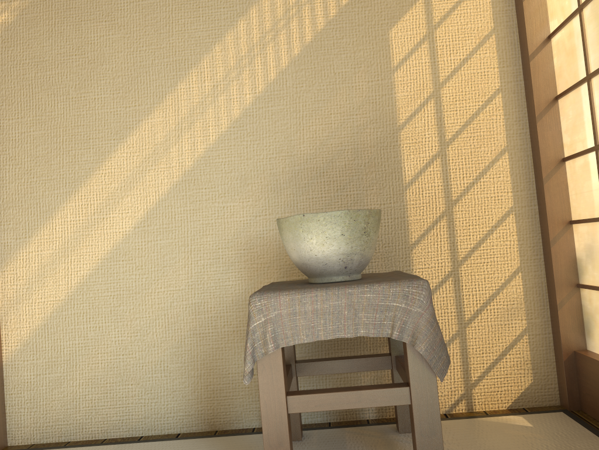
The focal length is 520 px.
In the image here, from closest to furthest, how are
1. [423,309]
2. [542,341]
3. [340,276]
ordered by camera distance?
1. [423,309]
2. [340,276]
3. [542,341]

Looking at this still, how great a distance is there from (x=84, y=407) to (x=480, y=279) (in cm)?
175

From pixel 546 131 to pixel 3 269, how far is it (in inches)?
92.2

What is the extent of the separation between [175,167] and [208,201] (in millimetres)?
205

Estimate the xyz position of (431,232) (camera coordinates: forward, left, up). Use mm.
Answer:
(2156, -548, -30)

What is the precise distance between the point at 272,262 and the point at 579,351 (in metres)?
1.26

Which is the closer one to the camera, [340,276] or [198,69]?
[340,276]

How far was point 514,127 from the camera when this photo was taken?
2.16 metres

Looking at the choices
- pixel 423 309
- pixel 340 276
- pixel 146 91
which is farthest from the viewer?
pixel 146 91

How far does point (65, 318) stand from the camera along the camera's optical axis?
222 cm

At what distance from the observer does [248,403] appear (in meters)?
2.16

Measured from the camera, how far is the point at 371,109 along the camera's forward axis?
7.20ft

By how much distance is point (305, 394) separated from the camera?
152 cm

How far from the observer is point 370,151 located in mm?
2185

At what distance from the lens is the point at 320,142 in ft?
7.21

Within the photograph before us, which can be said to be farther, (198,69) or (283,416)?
(198,69)

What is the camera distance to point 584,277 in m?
1.99

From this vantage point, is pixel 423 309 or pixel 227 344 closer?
pixel 423 309

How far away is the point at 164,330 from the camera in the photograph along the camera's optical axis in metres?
2.20

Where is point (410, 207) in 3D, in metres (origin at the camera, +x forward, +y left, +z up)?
(2.16, -0.46, 0.07)

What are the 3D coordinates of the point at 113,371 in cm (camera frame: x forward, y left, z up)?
(220, 79, -62)

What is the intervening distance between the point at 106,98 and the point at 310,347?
4.54ft

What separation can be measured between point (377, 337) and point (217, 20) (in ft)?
4.97
